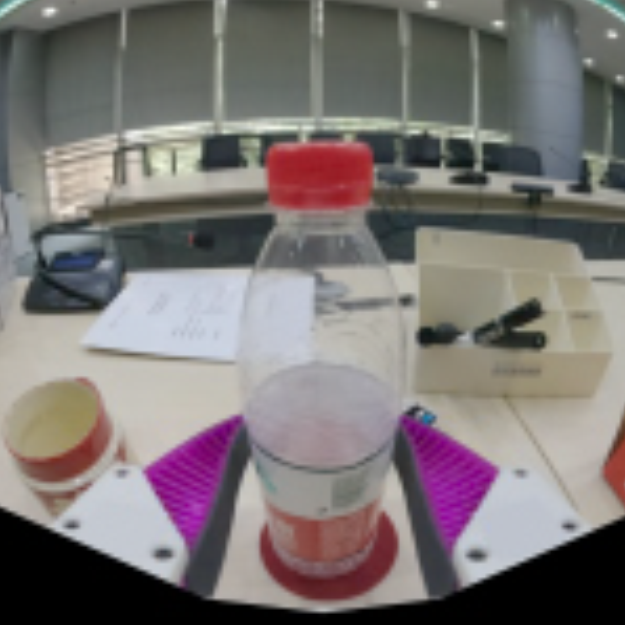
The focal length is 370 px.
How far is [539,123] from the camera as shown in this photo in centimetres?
310.6

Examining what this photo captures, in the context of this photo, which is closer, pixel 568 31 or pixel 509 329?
pixel 509 329

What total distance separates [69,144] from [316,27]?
382.9cm

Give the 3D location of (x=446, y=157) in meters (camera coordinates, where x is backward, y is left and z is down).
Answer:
(-4.892, -2.017, -2.304)

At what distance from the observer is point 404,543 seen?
20.0cm

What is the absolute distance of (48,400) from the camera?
188mm

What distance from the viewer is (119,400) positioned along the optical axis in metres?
0.324

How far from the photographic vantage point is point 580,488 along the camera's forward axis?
205 millimetres

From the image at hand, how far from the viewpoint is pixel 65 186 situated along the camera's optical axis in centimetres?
416.7

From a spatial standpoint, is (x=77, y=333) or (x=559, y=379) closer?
(x=559, y=379)

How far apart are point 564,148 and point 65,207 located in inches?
261.07

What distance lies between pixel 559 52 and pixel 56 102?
6.504 metres

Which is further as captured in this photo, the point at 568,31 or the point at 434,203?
the point at 568,31

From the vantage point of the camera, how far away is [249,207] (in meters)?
1.537

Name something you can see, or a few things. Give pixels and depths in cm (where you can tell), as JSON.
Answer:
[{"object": "clear plastic container", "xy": [320, 400]}, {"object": "open white box", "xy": [543, 371], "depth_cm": 29.9}]

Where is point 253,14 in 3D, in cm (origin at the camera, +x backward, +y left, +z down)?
(-360.2, 83.3, -389.9)

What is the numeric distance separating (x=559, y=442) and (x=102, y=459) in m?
0.351

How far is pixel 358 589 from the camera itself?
17.0cm
